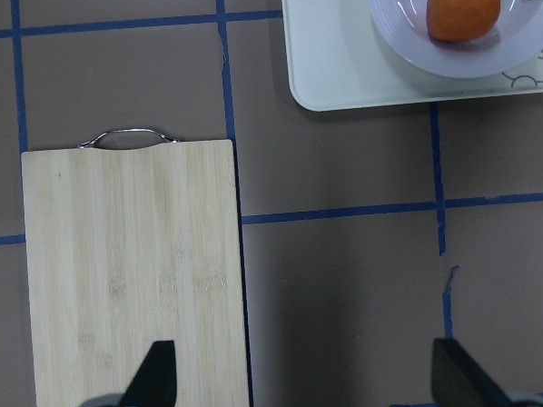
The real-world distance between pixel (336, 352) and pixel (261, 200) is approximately 20.2 centimetres.
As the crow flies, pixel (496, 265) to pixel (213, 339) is 34.3 centimetres.
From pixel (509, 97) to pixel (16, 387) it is 67.9 centimetres.
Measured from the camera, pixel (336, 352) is 50.7 centimetres away.
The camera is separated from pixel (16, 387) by 50.4 centimetres.
